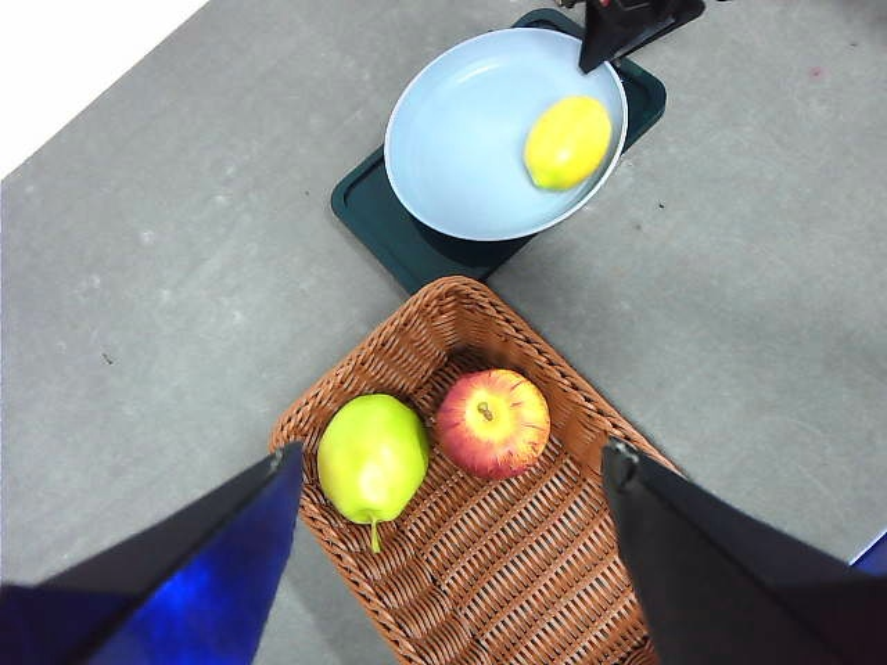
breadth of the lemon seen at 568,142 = 8 cm.
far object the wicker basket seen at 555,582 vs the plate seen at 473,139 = The plate.
